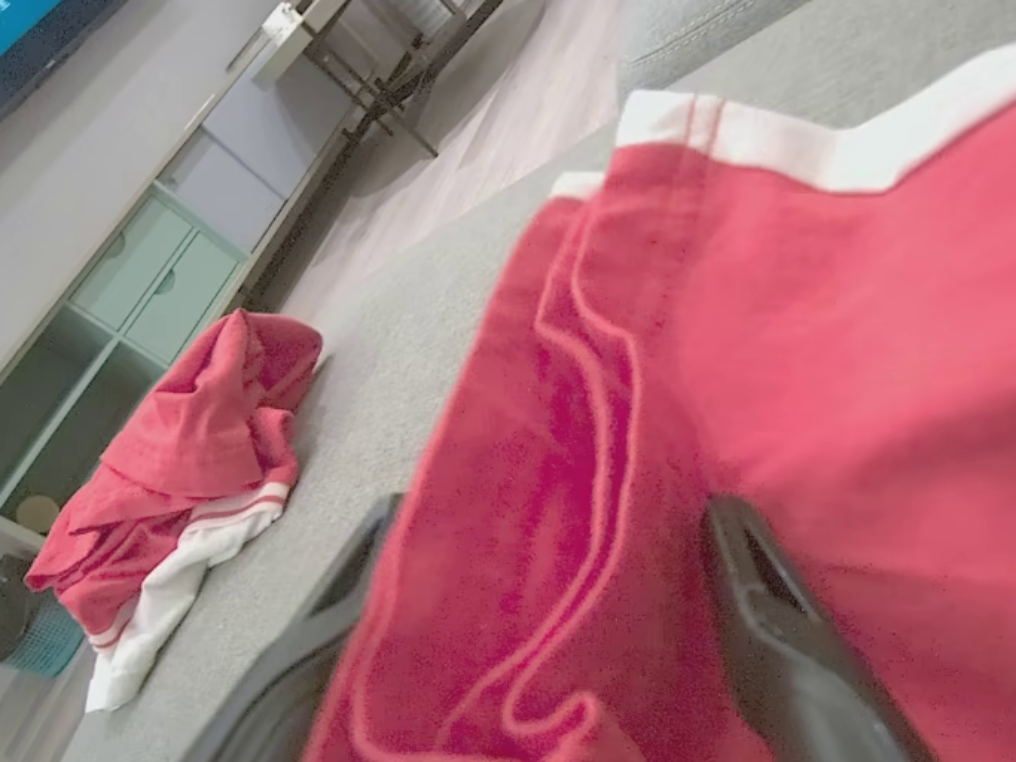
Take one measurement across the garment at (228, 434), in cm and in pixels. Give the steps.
Physical size ≈ 19.2 cm
Edge pixels: (79, 620), (313, 329)
Apparent size = sqrt((313 - 79)^2 + (620 - 329)^2) = 373 px
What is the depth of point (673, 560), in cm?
10.0
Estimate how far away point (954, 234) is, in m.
0.100
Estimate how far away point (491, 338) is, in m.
0.121
